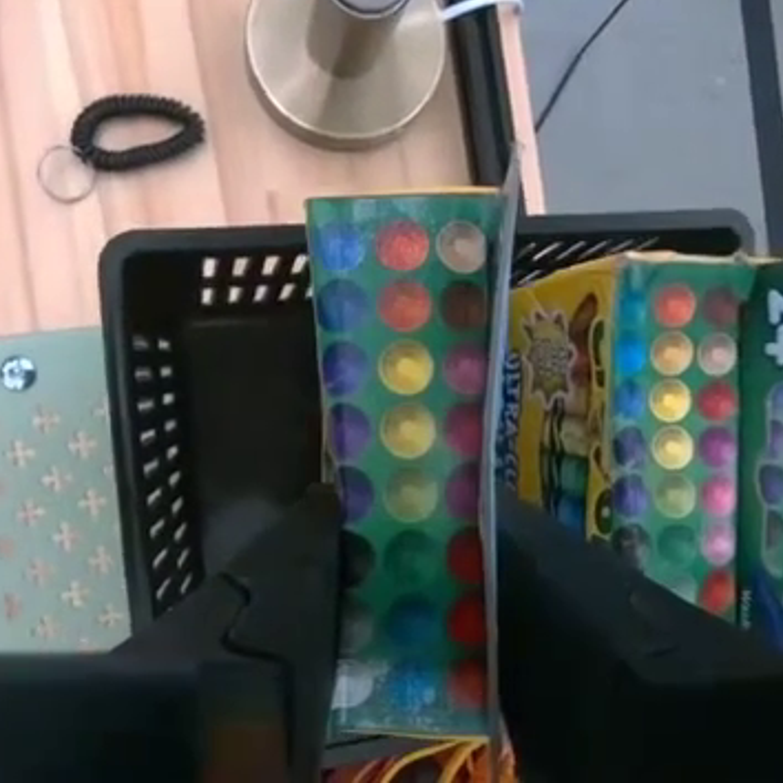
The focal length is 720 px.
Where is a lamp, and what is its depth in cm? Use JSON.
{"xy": [346, 43], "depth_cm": 31.1}
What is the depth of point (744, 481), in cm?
11.8
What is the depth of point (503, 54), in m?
0.36
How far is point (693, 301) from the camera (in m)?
0.12
